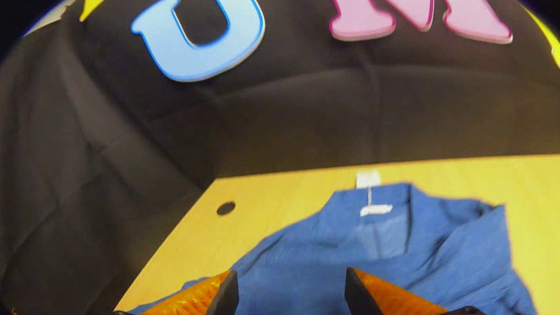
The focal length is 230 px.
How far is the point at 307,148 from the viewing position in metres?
0.484

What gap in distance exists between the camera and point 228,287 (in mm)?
109

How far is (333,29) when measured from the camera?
301 millimetres

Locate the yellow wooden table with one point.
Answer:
(557, 226)

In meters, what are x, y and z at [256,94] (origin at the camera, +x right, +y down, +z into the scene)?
(-0.047, -0.143, 0.420)

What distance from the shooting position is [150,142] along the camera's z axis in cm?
58.2

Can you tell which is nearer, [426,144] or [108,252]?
[426,144]

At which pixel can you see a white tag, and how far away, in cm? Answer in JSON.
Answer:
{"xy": [369, 179], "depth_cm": 42.6}

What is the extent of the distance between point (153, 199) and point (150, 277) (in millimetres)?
312

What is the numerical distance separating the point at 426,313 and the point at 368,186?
360 millimetres

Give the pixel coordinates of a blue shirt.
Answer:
[319,300]

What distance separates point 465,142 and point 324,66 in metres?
0.338

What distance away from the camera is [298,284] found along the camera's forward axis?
9.28 inches

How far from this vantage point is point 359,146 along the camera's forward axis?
1.455 feet

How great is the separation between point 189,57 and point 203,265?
0.459m

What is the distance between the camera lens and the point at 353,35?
0.975 ft

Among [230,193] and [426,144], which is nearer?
[426,144]

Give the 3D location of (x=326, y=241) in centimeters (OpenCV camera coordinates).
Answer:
(7.1, 14.4, 30.6)

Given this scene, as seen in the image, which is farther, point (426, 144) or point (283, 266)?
point (426, 144)

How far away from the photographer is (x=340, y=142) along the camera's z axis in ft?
1.478
